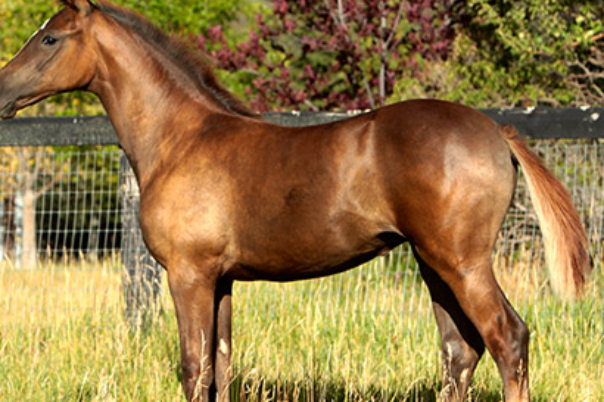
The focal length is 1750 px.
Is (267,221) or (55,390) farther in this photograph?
(55,390)

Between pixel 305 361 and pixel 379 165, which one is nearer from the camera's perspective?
pixel 379 165

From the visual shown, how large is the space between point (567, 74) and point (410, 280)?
5253 mm

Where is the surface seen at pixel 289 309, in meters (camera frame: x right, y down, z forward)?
(-0.09, 0.81, 13.04)

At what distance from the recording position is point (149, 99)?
917cm

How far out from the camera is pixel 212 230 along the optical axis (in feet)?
26.9

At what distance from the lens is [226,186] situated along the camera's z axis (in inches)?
327

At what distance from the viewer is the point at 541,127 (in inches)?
482

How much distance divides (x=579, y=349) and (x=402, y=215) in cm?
378

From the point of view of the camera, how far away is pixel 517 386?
7643mm

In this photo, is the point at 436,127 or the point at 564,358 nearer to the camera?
the point at 436,127

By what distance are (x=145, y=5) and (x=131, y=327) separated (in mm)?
20716

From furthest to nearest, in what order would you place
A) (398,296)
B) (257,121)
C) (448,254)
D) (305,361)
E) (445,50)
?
(445,50) → (398,296) → (305,361) → (257,121) → (448,254)

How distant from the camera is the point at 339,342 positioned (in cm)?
1157

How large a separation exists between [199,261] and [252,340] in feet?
11.9

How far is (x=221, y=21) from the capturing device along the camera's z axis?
37.5m

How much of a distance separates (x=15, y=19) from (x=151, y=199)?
2819cm

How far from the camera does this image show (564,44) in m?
20.1

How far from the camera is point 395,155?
7.54 meters

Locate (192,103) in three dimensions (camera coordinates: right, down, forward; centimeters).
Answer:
(-57, -51, 917)

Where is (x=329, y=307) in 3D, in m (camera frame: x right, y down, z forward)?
(0.20, 0.79, 12.97)

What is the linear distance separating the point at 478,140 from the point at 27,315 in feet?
21.8

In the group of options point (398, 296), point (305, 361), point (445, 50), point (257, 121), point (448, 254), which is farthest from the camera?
point (445, 50)
